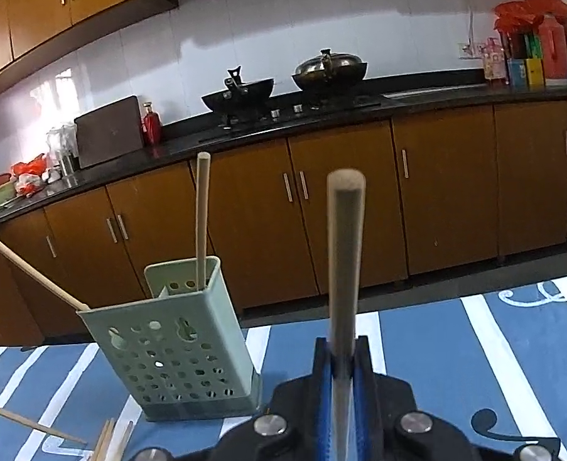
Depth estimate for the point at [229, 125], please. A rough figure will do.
It's roughly 161 cm from the lens.
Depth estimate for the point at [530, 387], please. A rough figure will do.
It's roughly 27 cm from the lens.
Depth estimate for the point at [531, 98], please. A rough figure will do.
It's roughly 123 cm from the lens.
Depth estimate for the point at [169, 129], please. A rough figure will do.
It's roughly 190 cm from the lens.
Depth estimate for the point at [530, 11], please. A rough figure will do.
It's roughly 138 cm from the lens.
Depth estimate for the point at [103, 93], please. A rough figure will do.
It's roughly 187 cm from the lens.
